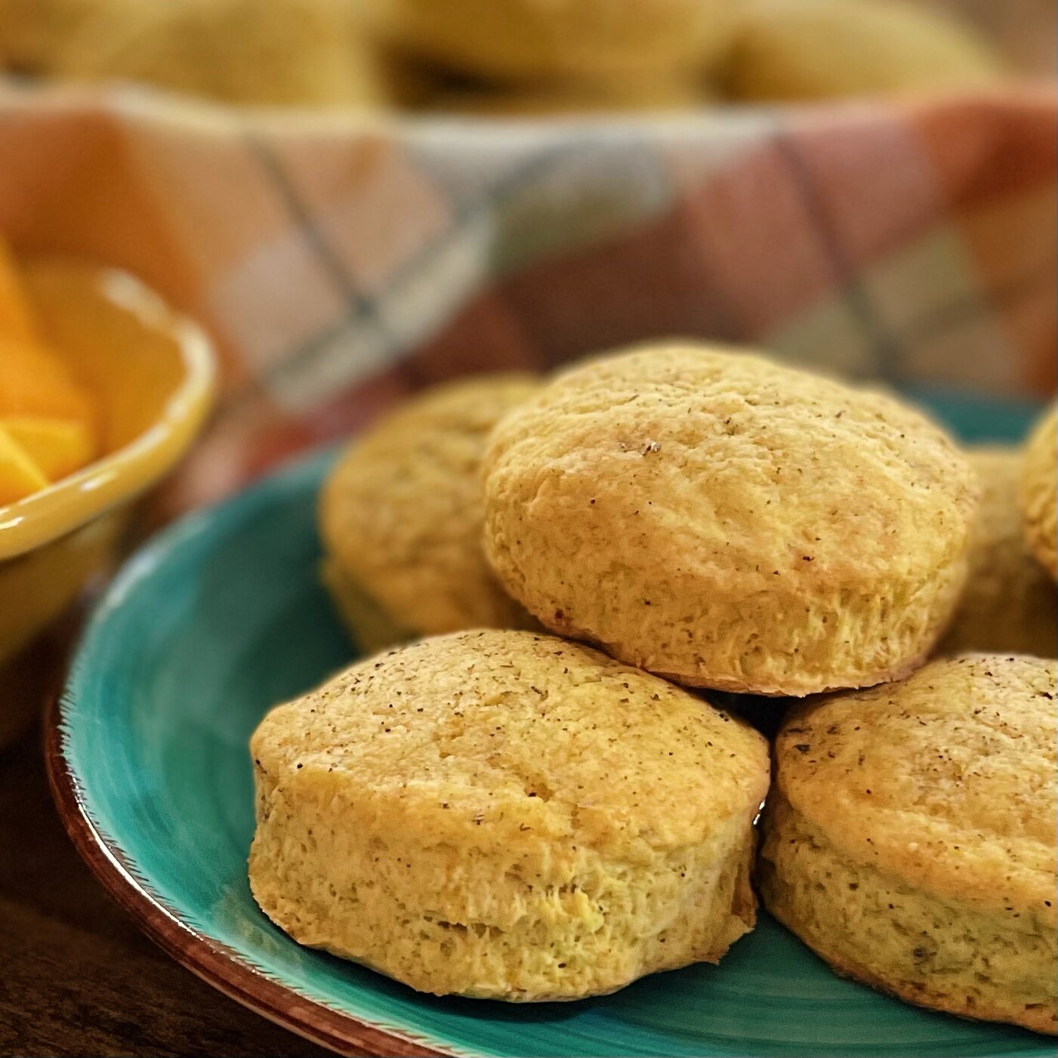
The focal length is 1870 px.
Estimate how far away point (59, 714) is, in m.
0.266
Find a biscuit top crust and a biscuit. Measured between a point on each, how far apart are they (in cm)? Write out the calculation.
Biscuit top crust: at (522, 745), depth ≈ 23.3 cm
Biscuit: at (508, 821), depth ≈ 22.2 cm
Difference in the image plane ≈ 0.8 cm
Depth difference = 23.3 − 22.2 = 1.1 cm
Total distance = √(difference in the image plane² + depth difference²) = √(0.8² + 1.1²) = 1.4 cm
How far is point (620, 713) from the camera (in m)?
0.238
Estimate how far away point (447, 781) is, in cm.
22.8
